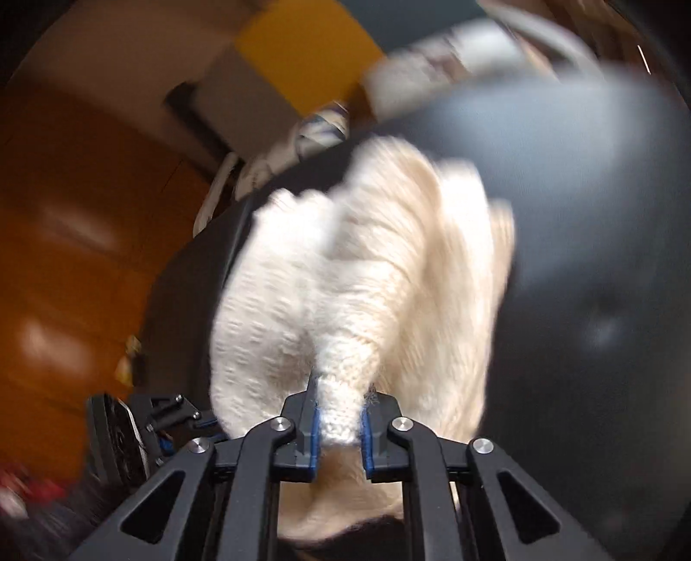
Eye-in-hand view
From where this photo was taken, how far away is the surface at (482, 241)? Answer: Along the camera's viewing axis, the surface at (482, 241) is 15 centimetres out.
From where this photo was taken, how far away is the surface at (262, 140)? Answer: Along the camera's viewing axis, the surface at (262, 140) is 86 centimetres out.
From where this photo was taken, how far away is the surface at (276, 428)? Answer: Along the camera's viewing axis, the surface at (276, 428) is 8 centimetres out.
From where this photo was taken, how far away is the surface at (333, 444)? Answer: Along the camera's viewing axis, the surface at (333, 444) is 9 centimetres out.
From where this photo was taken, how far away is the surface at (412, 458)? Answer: Along the camera's viewing axis, the surface at (412, 458) is 7 centimetres out.
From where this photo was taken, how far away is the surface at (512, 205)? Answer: Along the camera's viewing axis, the surface at (512, 205) is 17 centimetres out.
